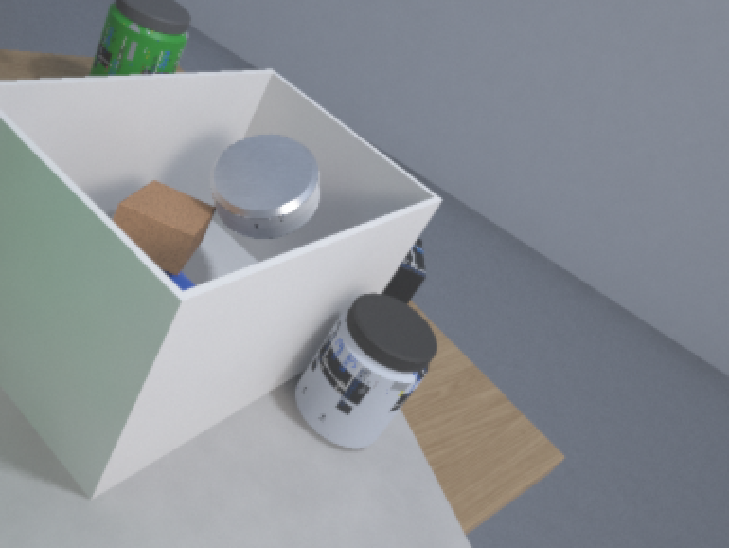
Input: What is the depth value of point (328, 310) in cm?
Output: The camera is 54.9 cm from point (328, 310).
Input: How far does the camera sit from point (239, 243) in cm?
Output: About 70.7 cm from the camera.
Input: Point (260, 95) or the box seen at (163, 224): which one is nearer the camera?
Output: The nearer one is the box seen at (163, 224).
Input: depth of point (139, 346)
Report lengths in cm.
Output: Close to 36.7 cm.
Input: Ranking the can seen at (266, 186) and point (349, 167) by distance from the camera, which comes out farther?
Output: I'd go with point (349, 167).
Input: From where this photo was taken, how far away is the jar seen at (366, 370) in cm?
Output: That's 52.1 cm.
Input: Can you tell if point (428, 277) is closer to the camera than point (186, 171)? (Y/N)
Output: N.
